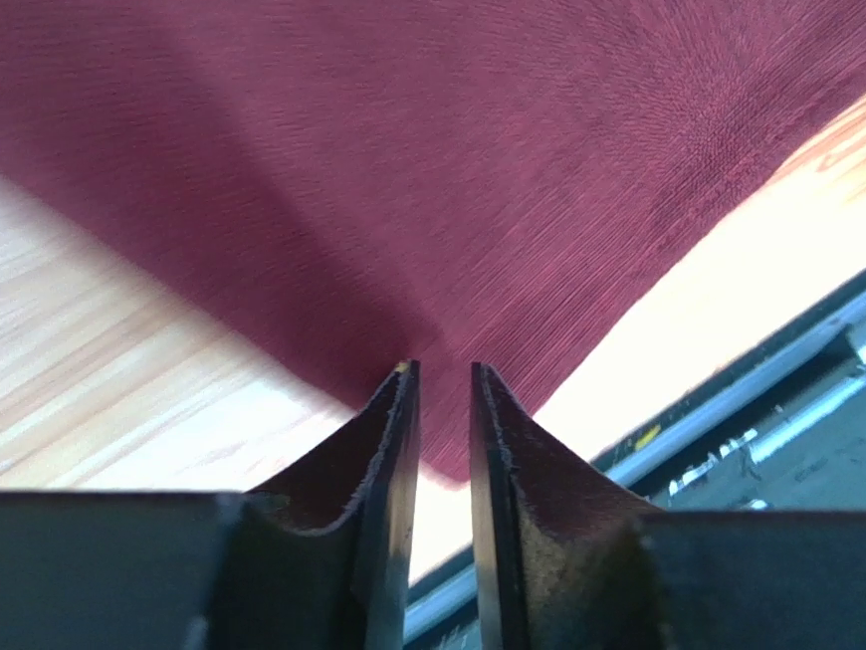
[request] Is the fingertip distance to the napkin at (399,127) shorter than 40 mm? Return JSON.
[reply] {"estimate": false}
